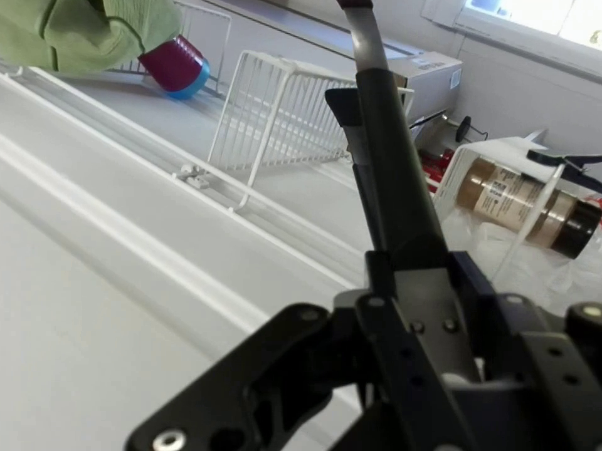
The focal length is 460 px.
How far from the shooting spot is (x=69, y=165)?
365 millimetres

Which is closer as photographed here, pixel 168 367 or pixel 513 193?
pixel 168 367

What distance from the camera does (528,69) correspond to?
4.836 feet

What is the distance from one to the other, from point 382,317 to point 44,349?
0.173m

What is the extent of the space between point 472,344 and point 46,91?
511 mm

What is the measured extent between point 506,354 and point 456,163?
0.879ft

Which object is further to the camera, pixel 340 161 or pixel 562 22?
pixel 562 22

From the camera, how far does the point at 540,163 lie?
1.076 ft

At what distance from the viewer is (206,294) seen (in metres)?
0.278

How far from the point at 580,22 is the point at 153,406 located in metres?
1.655

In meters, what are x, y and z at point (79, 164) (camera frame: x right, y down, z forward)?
(-0.171, -0.048, 0.372)

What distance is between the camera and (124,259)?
29.1cm

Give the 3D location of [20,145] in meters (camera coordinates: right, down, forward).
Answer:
(-0.215, -0.062, 0.372)

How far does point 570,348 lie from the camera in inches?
3.69

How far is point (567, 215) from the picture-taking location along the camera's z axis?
0.327m

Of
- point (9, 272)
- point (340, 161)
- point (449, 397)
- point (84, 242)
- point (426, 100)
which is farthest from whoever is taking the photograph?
point (426, 100)

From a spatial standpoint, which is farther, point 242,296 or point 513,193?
point 513,193

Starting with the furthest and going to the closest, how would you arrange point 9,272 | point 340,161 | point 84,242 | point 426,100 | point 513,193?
point 426,100 > point 340,161 > point 513,193 > point 84,242 > point 9,272

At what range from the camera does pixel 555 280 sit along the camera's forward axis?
0.341m

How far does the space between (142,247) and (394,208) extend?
0.191 metres

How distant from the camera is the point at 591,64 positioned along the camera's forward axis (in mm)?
1369

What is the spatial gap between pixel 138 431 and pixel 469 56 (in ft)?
5.636

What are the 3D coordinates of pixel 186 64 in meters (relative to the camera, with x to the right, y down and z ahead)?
(-0.152, -0.216, 0.631)
